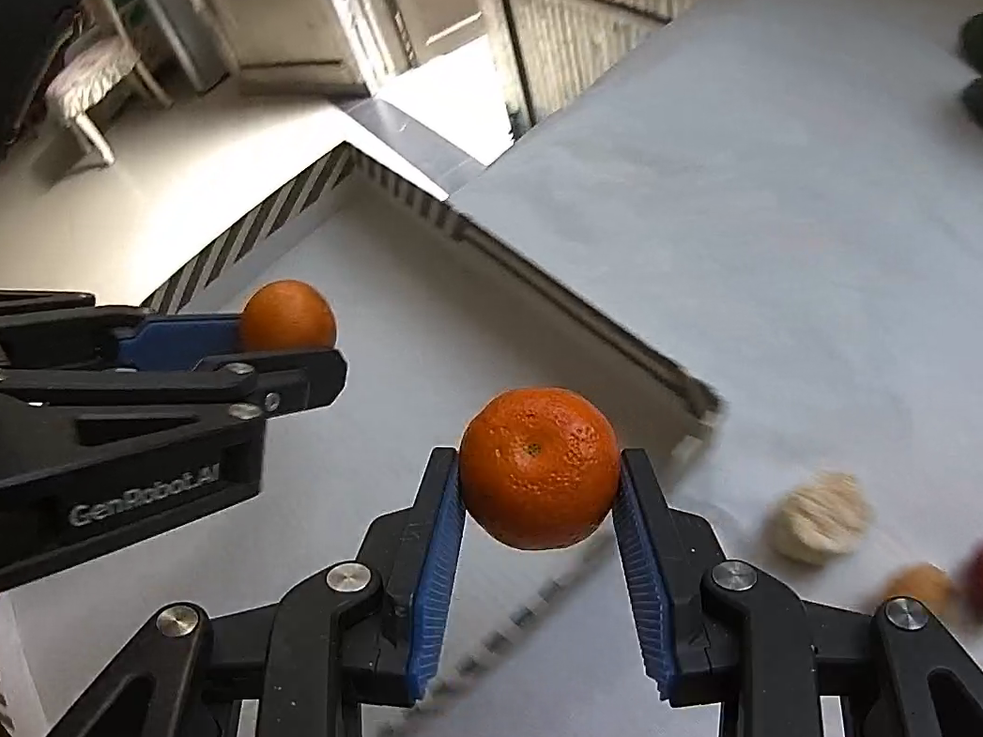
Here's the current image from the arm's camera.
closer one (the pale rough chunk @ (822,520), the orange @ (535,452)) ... orange
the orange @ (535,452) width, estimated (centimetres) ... 3.1
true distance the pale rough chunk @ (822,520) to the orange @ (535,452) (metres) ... 0.105
